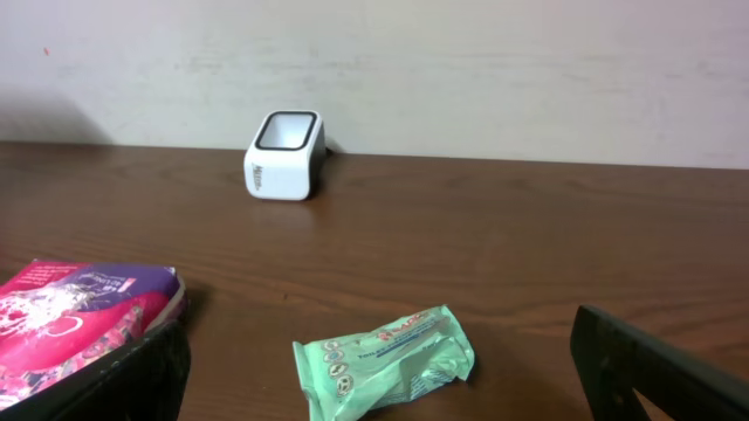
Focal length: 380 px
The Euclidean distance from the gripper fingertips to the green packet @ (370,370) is 164 millimeters.
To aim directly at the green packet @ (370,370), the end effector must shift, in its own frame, down.
